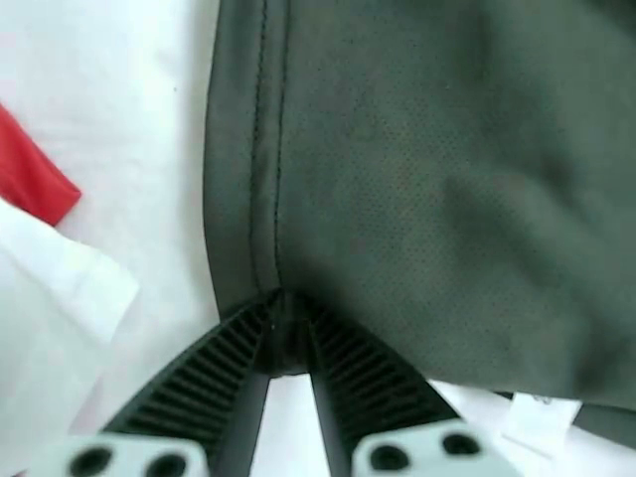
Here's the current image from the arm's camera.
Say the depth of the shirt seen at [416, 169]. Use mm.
118 millimeters

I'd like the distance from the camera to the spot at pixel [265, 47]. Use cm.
11.8 centimeters

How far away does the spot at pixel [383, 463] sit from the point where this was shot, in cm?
7.4 centimeters

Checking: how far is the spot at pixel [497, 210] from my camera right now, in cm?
11.5 centimeters

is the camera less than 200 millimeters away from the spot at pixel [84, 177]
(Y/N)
Y

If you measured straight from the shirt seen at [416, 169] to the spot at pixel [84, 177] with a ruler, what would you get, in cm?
9.4 centimeters

